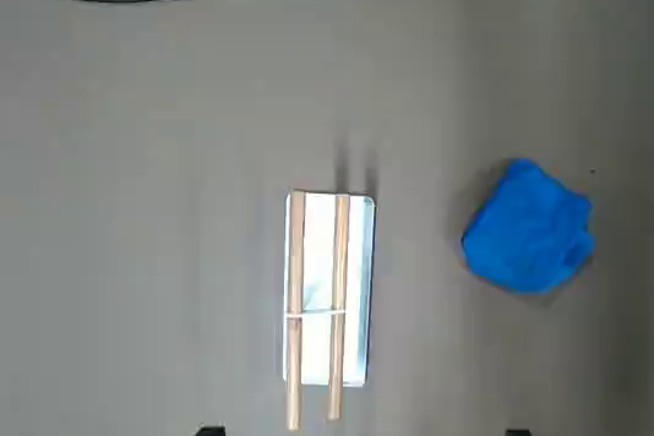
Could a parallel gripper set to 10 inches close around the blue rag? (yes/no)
Yes
